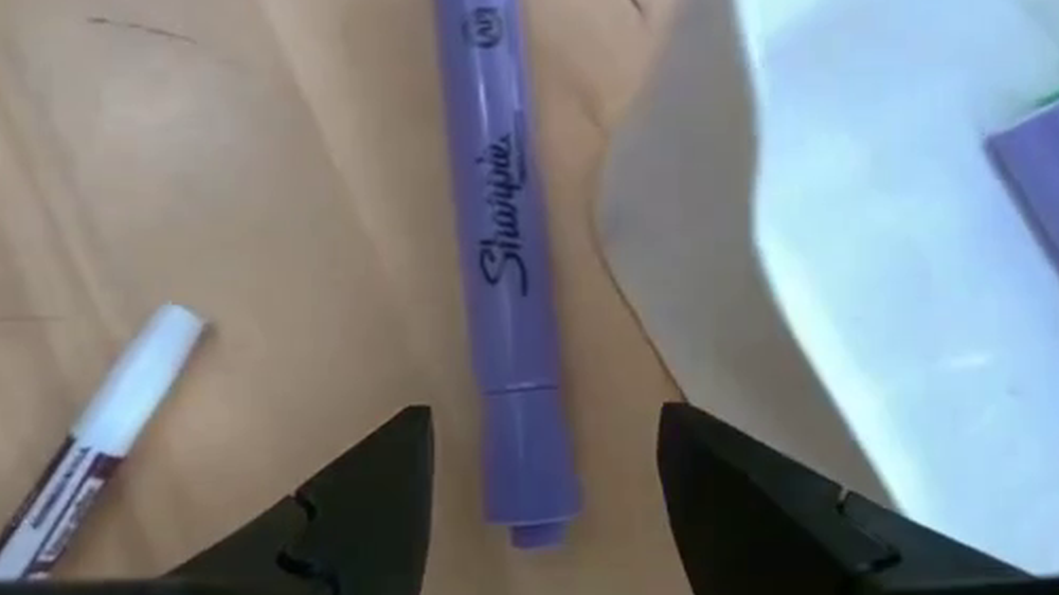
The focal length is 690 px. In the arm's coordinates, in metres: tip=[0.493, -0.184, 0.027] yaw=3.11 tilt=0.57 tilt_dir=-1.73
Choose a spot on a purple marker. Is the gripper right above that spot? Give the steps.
Purple marker: at (503, 231)
Where the gripper would land: (541, 433)
Gap right in the image ≈ -0.007 m
Gap up in the image ≈ 0.037 m
Image right, in the arm's axes = (cos(yaw), sin(yaw)) = (cos(3.11), sin(3.11)) = (-1.000, 0.032)
Image up, in the arm's axes = (-sin(yaw), cos(yaw)) = (-0.032, -1.000)
Move = gap right × image right + gap up × image up = -0.007 × (-1.000, 0.032) + 0.037 × (-0.032, -1.000) = (0.006, -0.037) m
Target = tip + move = (0.493, -0.184) + (0.006, -0.037) = (0.499, -0.221) m
Length of the move = √(0.006² + (-0.037)²) = 0.037 m
Lined up (within 0.02 m)? 0.037 ≥ 0.02, so no
